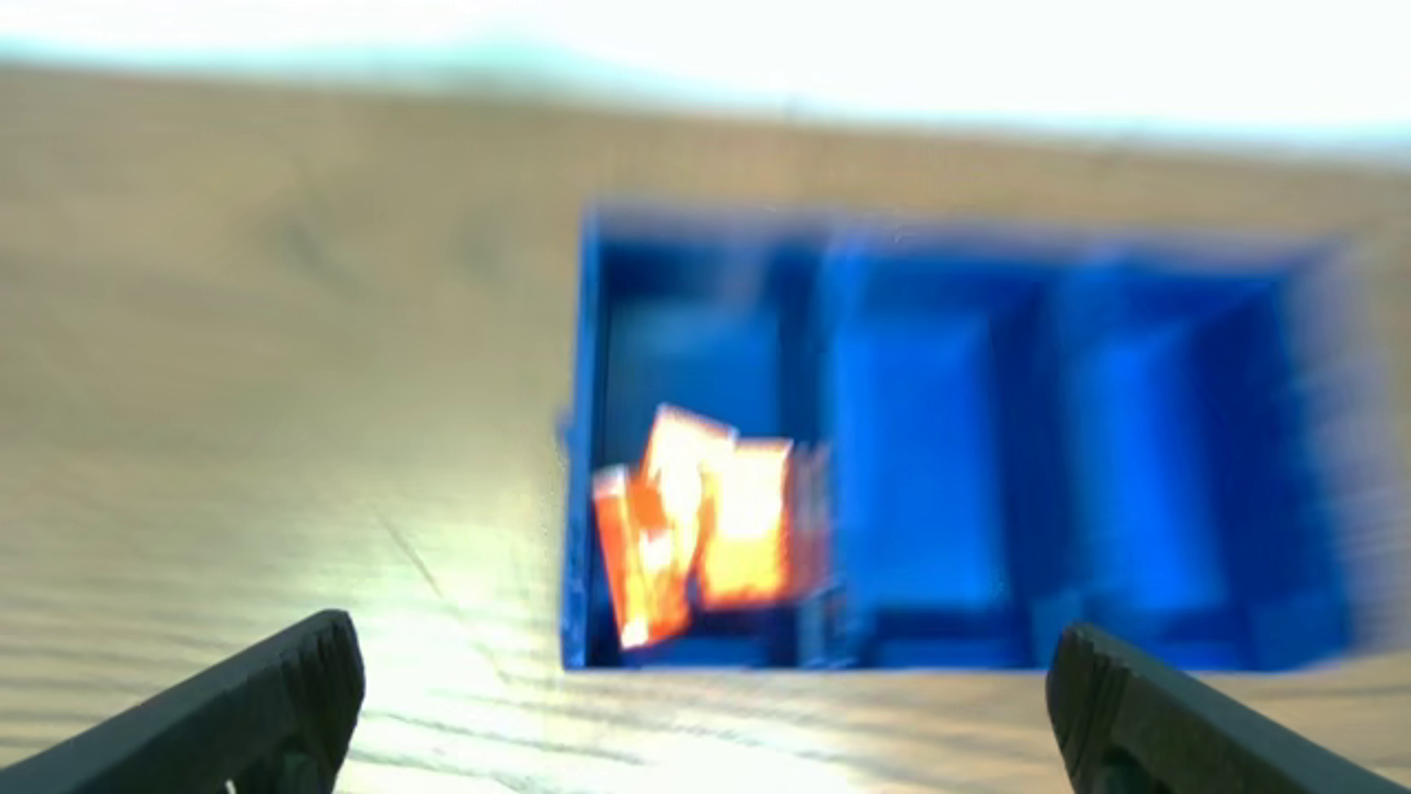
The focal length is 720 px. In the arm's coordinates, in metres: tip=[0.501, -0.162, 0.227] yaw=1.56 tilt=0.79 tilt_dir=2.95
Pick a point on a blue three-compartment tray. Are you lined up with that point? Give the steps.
Blue three-compartment tray: at (1037, 378)
Going straight down, the gripper lands at: (628, 635)
Gap right in the picture: about 0.167 m
Gap up in the picture: about 0.110 m
Picture right, in the arm's axes = (cos(yaw), sin(yaw)) = (cos(1.56), sin(1.56)) = (0.011, 1.000)
Picture up, in the arm's axes = (-sin(yaw), cos(yaw)) = (-1.000, 0.011)
Move = gap right * picture right + gap up * picture up = 0.167 * (0.011, 1.000) + 0.110 * (-1.000, 0.011) = (-0.108, 0.168) m
Target = tip + move = (0.501, -0.162) + (-0.108, 0.168) = (0.393, 0.006) m
Distance to move = sqrt((-0.108)^2 + 0.168^2) = 0.200 m
Lined up (within 0.02 m)? 0.200 >= 0.02, so no
